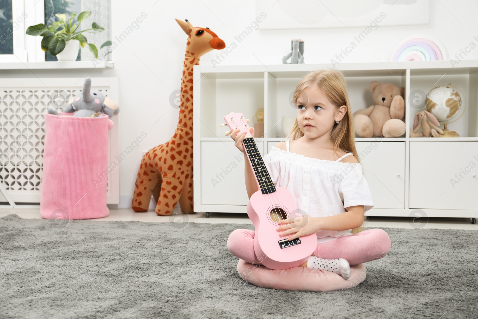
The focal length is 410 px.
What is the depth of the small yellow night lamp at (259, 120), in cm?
210.5
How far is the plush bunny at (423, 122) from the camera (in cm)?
195.7
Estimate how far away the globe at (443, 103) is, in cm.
194.9
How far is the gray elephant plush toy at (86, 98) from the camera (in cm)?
210.2
